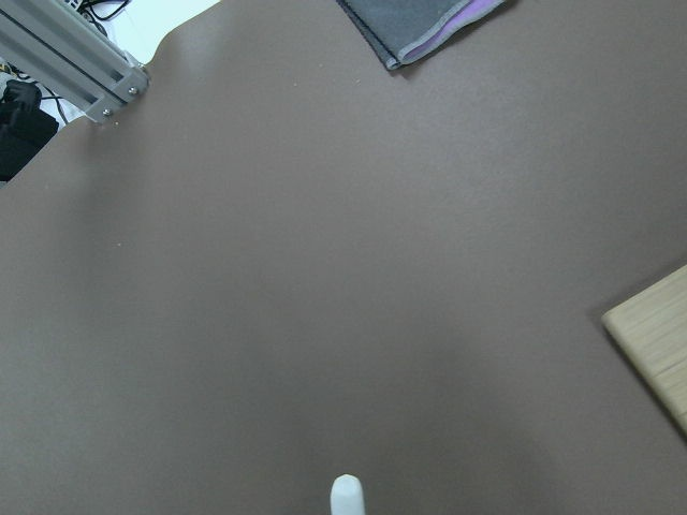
### Which object lies further away from the lens, the spot at pixel <612, 68> or the spot at pixel <157, 62>?
A) the spot at pixel <612, 68>
B) the spot at pixel <157, 62>
B)

### Determine whether the spot at pixel <307, 371> is located at a distance greater than 20 centimeters from the camera.
A) No
B) Yes
B)

### From the spot at pixel <612, 68>, how far is the spot at pixel <565, 248>?
A) 13.1 centimeters
B) 8.9 centimeters
A)

